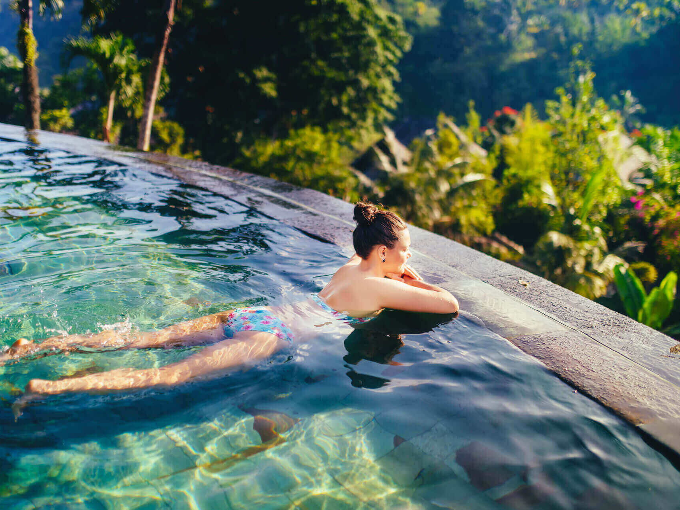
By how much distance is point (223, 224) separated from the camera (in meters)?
5.64

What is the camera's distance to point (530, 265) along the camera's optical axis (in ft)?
29.8

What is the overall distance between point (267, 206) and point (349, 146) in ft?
48.6

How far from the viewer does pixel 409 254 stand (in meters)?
3.44

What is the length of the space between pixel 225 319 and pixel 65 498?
158 centimetres

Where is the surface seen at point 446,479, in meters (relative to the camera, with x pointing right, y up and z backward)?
(0.47, -1.00, -2.09)

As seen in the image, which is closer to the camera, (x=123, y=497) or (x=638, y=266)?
(x=123, y=497)

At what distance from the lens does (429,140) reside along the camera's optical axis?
16908 mm

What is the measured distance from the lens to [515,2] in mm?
51337

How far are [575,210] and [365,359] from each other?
8.22 metres

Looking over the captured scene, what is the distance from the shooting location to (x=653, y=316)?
19.6 feet

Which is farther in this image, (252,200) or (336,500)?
(252,200)

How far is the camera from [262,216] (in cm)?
594

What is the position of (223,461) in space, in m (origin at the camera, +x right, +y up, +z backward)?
(-0.55, -0.96, -2.17)

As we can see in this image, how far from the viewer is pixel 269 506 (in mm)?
1931

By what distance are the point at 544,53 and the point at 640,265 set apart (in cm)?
4825

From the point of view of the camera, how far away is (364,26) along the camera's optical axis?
19.5m

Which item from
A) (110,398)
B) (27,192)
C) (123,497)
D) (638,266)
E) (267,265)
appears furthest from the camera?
(638,266)

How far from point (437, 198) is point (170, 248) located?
288 inches

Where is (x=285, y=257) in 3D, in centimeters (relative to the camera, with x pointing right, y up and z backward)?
(-56, -3, -480)

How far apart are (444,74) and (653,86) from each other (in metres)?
20.2

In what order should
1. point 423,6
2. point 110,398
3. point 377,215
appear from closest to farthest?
point 110,398
point 377,215
point 423,6
